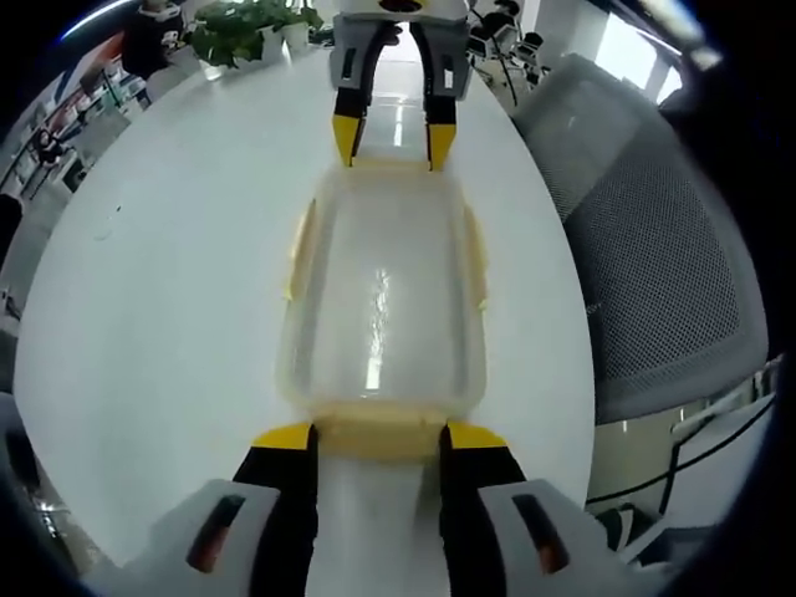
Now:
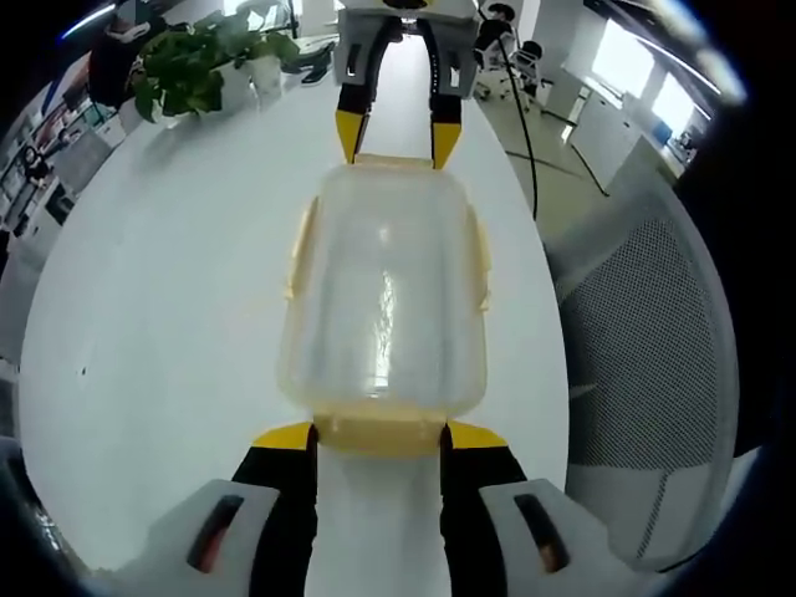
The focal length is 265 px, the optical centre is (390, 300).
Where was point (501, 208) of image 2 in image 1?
[476, 96]
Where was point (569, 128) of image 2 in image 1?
[572, 119]
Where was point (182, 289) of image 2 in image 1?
[240, 130]
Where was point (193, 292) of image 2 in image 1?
[250, 128]
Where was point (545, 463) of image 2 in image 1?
[536, 211]
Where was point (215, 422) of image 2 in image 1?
[253, 177]
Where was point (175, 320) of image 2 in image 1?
[232, 142]
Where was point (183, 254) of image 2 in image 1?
[241, 118]
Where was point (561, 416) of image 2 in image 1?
[540, 187]
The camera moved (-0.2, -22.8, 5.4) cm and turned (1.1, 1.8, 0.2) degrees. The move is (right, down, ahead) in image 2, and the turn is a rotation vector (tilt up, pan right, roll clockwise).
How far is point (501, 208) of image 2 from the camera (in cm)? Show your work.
In image 1: (476, 96)
Lens distortion: too large to triangulate
Estimated depth ≈ 28.7 cm
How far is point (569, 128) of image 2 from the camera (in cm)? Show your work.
In image 1: (572, 119)
Lens distortion: too large to triangulate
Estimated depth ≈ 233.1 cm
